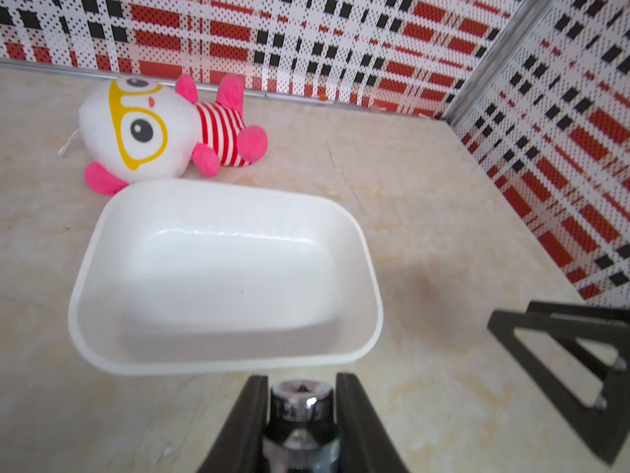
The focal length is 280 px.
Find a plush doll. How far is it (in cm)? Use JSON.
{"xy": [146, 124], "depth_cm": 28.5}
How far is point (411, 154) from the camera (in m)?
0.55
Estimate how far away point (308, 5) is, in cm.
48.2
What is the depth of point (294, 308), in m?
0.30
